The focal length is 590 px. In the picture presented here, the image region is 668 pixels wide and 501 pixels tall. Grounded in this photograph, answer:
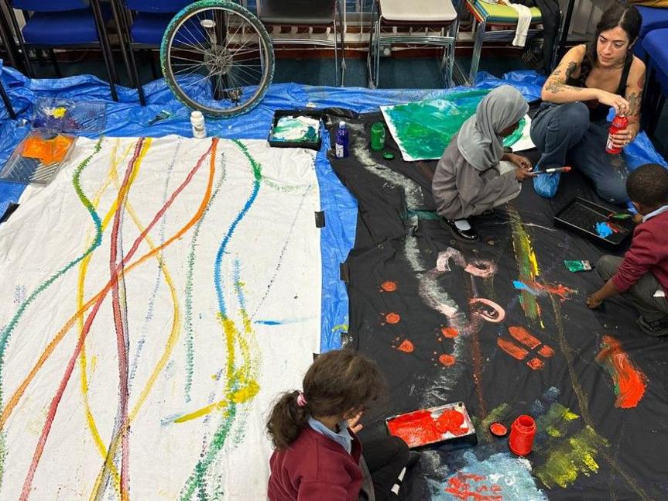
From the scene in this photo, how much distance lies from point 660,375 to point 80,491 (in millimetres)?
2224

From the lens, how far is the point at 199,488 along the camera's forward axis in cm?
207

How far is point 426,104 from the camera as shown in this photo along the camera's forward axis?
3.94m

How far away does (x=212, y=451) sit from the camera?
2.17 meters

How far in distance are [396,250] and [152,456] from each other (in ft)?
4.69

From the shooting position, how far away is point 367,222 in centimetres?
310

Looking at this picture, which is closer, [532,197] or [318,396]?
[318,396]

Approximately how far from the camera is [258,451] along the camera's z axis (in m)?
2.17

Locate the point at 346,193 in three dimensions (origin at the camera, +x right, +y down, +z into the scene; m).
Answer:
(0.07, -0.31, 3.29)

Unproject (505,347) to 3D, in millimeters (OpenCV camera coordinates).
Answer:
(728, 409, 2477)

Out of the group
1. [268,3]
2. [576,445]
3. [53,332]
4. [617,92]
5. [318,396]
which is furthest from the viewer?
[268,3]

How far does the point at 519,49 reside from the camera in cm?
480

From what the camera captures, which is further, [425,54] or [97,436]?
[425,54]

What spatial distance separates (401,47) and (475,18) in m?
0.72

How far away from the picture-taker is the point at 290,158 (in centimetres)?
353

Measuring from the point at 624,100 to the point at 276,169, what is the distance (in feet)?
6.23

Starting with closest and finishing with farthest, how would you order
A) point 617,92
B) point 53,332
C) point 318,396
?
point 318,396 → point 53,332 → point 617,92

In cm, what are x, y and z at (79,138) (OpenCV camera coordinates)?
(-153, -67, 368)

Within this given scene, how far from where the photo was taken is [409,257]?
9.50 feet

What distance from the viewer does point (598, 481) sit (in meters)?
2.02

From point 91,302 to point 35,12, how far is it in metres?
2.46

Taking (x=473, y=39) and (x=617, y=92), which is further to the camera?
(x=473, y=39)

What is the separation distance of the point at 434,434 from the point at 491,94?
1.55m
